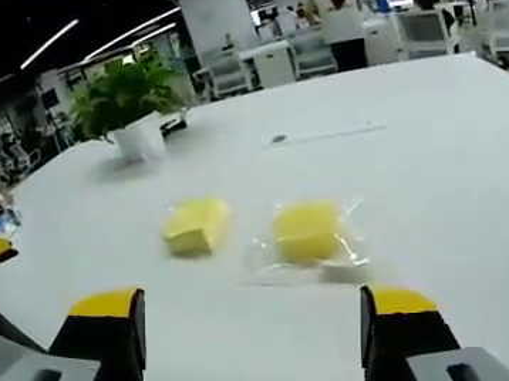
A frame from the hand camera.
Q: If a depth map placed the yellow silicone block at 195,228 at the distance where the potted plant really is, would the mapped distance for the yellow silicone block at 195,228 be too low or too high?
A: too high
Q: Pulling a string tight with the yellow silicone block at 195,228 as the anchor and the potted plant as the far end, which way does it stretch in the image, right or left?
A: left
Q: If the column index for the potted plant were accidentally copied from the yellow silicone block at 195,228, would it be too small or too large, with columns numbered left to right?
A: too large
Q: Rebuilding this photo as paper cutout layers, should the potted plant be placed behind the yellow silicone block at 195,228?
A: yes
